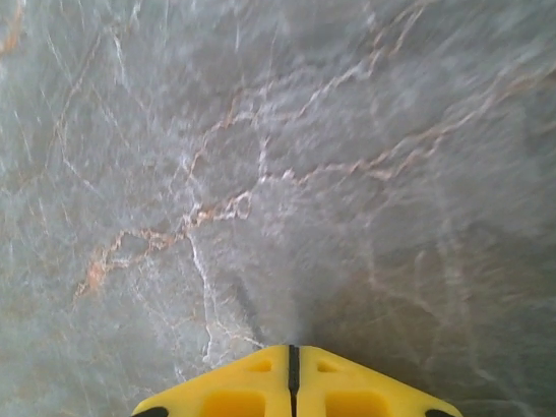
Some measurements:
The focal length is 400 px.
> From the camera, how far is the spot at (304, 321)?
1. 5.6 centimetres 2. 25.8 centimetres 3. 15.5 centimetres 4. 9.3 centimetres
4. 9.3 centimetres
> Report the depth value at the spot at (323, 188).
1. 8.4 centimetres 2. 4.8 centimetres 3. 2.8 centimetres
1. 8.4 centimetres
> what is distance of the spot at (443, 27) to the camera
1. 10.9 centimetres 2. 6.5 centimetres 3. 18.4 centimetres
2. 6.5 centimetres
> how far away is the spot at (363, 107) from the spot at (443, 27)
1.9 centimetres
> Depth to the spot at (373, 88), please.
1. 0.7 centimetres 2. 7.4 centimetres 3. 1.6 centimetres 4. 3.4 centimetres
2. 7.4 centimetres
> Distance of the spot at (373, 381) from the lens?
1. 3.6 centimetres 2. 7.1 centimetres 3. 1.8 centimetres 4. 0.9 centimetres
2. 7.1 centimetres
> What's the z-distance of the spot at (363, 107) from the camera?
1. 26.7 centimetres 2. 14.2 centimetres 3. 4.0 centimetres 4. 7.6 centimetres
4. 7.6 centimetres
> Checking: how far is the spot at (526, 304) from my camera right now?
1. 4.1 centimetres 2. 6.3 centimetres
2. 6.3 centimetres
